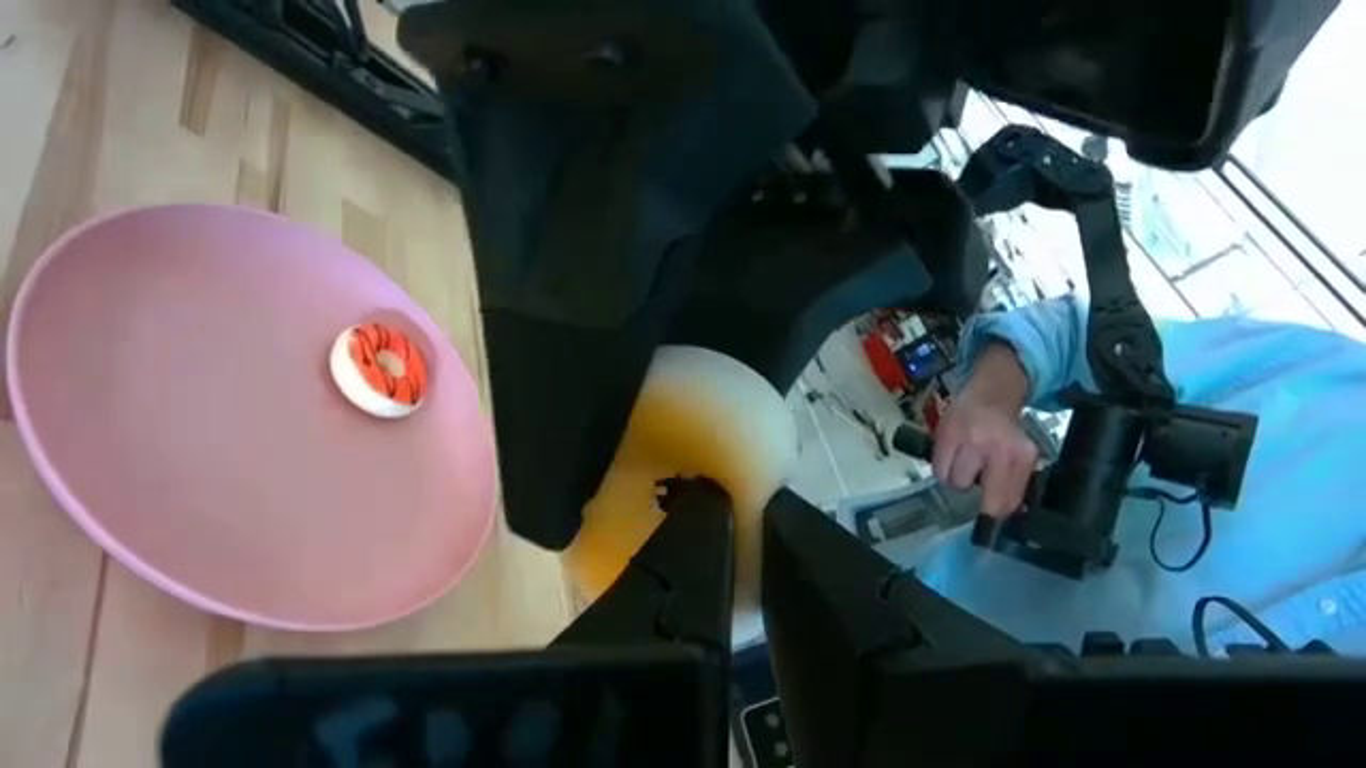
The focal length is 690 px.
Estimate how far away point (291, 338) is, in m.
0.317
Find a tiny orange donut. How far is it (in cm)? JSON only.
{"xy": [376, 359], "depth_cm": 33.5}
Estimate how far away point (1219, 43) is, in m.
0.102
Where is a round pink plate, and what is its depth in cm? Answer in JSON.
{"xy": [291, 508], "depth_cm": 27.9}
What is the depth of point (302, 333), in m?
0.323
